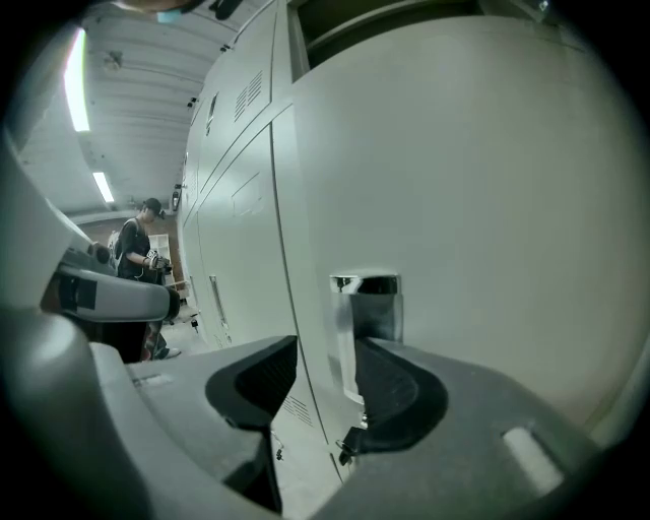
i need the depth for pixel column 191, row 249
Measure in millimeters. 353 mm
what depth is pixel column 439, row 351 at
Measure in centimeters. 7.5 cm
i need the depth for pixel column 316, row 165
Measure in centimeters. 9.4 cm
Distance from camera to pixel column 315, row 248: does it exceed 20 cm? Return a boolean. false
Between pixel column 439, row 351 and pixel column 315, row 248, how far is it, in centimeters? 10.7 cm
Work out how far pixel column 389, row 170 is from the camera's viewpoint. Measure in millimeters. 70 mm
